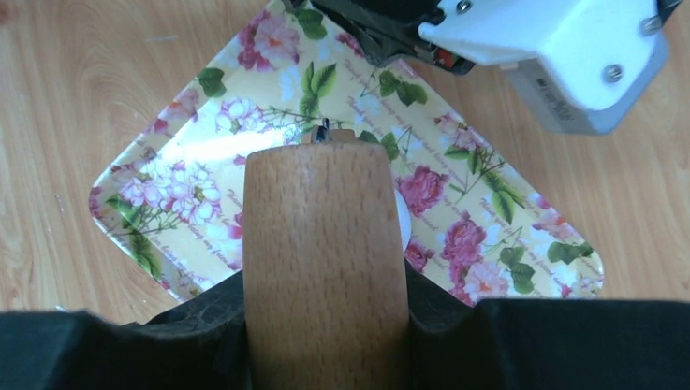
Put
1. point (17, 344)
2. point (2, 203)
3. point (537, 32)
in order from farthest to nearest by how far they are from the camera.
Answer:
point (2, 203), point (537, 32), point (17, 344)

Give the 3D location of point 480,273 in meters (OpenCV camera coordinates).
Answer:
(0.096, 0.055, 0.281)

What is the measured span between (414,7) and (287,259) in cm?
11.8

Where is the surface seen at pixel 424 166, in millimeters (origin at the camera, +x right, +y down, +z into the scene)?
(56, -20, 279)

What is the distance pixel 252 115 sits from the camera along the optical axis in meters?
0.273

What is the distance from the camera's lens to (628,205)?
0.950 feet

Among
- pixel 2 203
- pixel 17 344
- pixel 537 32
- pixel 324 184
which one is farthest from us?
pixel 2 203

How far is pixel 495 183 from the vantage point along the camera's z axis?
282 millimetres

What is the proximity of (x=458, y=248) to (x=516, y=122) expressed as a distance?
10.0 centimetres

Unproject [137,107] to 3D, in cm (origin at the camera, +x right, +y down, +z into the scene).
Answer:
(-14.0, -6.0, 27.3)

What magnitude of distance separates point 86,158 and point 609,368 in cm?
31.2

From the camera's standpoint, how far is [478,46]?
0.433 ft

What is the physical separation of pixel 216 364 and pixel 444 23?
134 mm

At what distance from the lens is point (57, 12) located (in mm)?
270

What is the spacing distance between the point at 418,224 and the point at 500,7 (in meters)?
0.168

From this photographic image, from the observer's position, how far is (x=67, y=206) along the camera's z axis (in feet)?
0.889

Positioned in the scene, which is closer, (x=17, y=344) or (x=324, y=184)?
(x=17, y=344)

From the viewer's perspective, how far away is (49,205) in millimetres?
270

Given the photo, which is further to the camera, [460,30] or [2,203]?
[2,203]

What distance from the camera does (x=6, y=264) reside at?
0.269 m

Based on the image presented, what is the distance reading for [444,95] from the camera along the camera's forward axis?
0.928 feet

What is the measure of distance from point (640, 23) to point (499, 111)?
0.552 feet
